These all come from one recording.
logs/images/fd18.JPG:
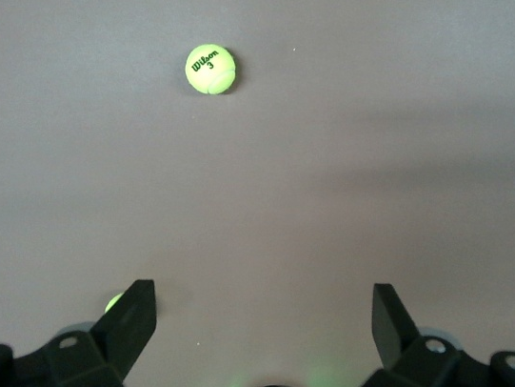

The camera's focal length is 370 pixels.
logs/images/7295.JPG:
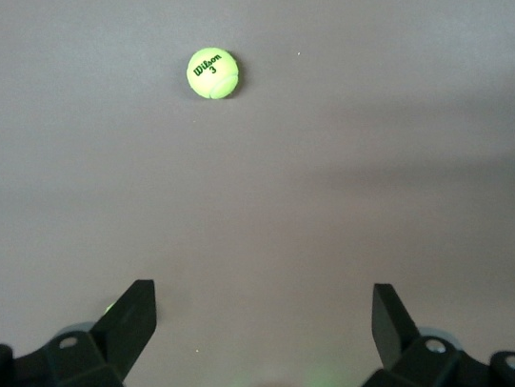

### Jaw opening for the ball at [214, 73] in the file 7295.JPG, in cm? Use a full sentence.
In reality, the ball at [214, 73] in the file 7295.JPG is 7 cm wide.

